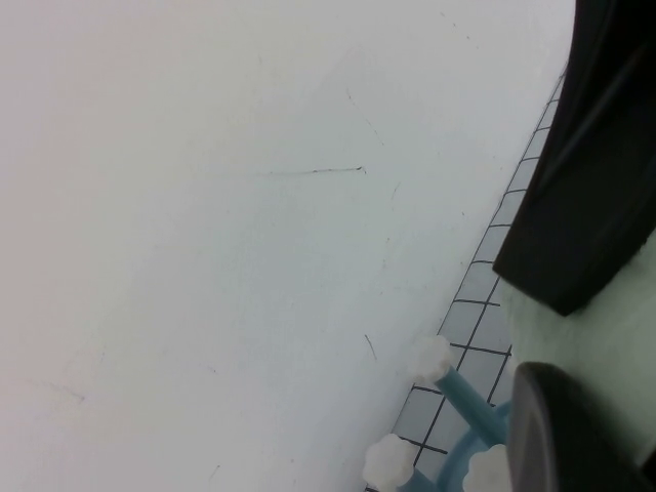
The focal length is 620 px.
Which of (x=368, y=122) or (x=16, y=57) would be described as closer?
(x=16, y=57)

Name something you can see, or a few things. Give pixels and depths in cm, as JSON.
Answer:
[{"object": "white caps", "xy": [431, 359], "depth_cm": 41.9}]

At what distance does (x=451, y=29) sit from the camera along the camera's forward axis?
0.686 metres

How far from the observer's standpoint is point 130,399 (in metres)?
0.417

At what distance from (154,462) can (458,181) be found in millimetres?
431

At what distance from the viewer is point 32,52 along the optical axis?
376 millimetres

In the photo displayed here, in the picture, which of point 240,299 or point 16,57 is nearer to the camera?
point 16,57

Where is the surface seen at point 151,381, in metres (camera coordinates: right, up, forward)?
(-0.121, -0.090, 0.428)

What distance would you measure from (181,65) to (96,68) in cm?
6.5

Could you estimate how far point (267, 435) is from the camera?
49.3 centimetres

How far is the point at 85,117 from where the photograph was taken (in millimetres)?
399

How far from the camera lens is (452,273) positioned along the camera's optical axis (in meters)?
0.674

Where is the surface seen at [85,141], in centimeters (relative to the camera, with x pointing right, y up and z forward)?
(-15.4, 6.9, 39.9)

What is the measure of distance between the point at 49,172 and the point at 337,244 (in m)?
0.251

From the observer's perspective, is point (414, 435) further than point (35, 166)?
Yes

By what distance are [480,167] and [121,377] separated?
0.471 meters

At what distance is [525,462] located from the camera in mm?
104

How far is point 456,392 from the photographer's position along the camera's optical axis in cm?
42.0
